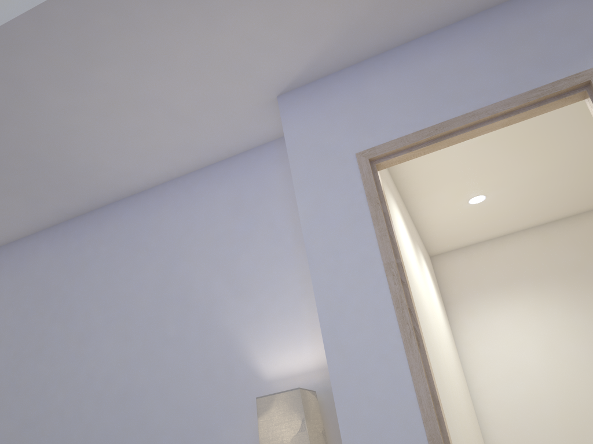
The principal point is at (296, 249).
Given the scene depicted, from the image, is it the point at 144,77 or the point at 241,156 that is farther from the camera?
the point at 241,156

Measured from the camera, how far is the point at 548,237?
4.41m

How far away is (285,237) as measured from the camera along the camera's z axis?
8.17 feet

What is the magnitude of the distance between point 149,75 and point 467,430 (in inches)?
99.2

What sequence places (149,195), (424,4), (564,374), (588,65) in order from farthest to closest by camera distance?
(564,374)
(149,195)
(424,4)
(588,65)

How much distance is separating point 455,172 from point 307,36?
1.64m

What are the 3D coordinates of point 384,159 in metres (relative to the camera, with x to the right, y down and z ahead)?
(0.36, -0.37, 2.11)

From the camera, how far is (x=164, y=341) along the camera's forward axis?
256 cm

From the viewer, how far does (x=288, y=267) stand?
7.98ft

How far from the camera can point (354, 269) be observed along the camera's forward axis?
6.50 feet

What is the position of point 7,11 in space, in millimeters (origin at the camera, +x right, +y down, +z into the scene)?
(-1036, -855, 1836)

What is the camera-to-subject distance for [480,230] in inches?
172

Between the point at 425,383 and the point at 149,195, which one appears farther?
the point at 149,195

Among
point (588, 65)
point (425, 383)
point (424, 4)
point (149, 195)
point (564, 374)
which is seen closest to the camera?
point (425, 383)

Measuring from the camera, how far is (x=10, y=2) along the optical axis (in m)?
1.85

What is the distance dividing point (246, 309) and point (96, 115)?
1121 mm

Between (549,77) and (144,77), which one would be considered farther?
(144,77)

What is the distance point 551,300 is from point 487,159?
1656 mm

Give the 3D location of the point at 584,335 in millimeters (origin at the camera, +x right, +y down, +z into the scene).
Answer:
(2286, 681, 4077)

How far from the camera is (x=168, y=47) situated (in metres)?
2.03

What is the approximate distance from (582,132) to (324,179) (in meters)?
1.97

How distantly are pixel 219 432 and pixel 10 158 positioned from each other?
1.65 metres

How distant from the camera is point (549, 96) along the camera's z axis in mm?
1920
